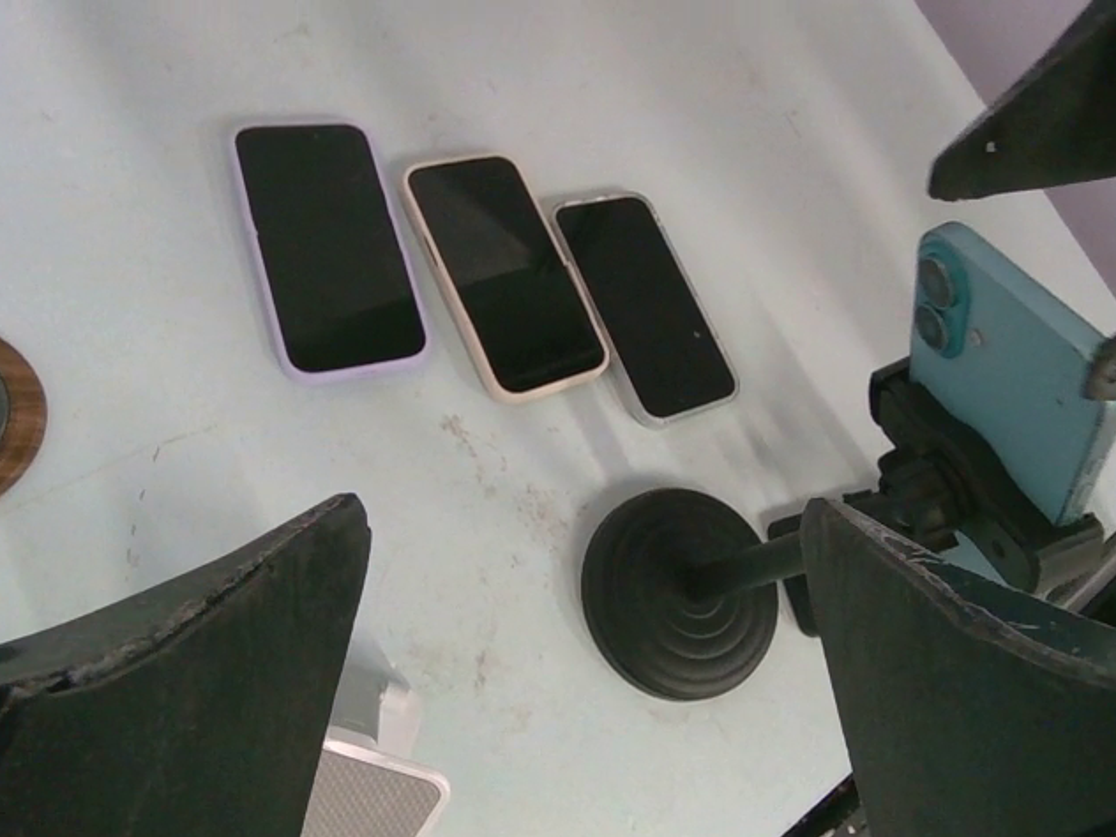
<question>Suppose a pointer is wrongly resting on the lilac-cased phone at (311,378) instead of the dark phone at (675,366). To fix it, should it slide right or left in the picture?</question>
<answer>right</answer>
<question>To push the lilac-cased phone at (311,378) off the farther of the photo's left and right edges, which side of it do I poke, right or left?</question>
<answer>left</answer>
